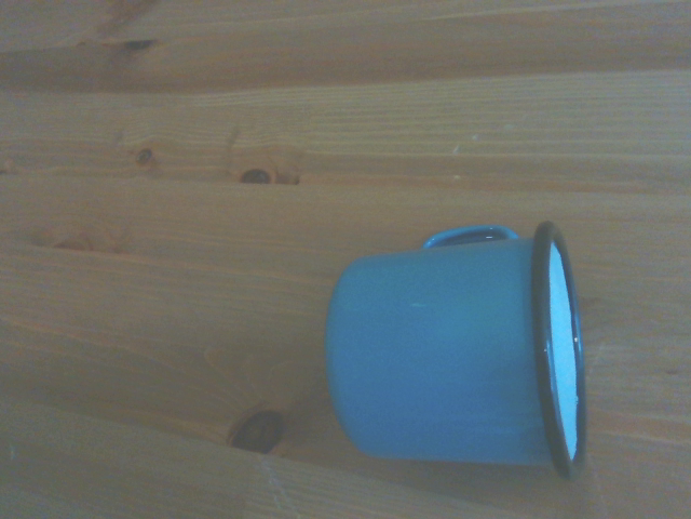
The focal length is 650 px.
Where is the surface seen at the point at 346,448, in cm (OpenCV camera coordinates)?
(0.2, 8.3, 30.1)

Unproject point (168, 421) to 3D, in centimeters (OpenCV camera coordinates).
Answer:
(-9.0, 7.9, 33.9)

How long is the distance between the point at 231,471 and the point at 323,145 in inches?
6.78

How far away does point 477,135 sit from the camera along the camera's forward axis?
316 mm

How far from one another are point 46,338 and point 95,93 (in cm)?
15.8

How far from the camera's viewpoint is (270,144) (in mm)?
360

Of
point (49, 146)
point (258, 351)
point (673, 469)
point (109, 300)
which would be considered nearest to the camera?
point (673, 469)

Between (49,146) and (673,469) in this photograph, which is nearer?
(673,469)

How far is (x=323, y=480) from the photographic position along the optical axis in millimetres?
301

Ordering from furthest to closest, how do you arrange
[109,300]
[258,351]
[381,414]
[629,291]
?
1. [109,300]
2. [258,351]
3. [629,291]
4. [381,414]

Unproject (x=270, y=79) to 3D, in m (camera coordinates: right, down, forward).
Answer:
(-0.041, -0.107, 0.371)

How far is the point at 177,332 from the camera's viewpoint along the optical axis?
0.351 metres

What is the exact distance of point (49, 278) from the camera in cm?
39.4

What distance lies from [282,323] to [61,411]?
14.1cm

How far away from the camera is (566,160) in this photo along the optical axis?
297 millimetres

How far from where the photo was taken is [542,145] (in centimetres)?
30.3

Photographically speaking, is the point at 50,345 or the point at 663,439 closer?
the point at 663,439

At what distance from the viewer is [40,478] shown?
36.0cm

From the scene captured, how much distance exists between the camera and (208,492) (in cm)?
32.1

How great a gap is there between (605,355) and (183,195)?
0.237m

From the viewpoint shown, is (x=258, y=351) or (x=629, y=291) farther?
(x=258, y=351)

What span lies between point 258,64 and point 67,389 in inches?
8.39

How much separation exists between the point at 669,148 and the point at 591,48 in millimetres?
62
